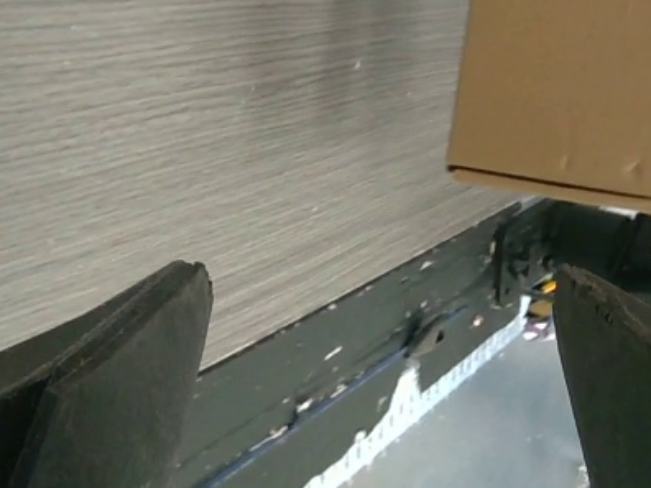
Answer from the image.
For this image, determine the depth of the point at column 277, row 32. Give it in mm. No need to be exact. -> I'd estimate 287 mm.
Please tell me the depth of the point at column 263, row 138 as seen from the camera. Give it in mm. No need to be exact. -> Its depth is about 298 mm.
If I drew a straight line from the point at column 263, row 138 to the point at column 30, row 253, how long would it be (mm)? No need to be exact. -> I'd say 110 mm.
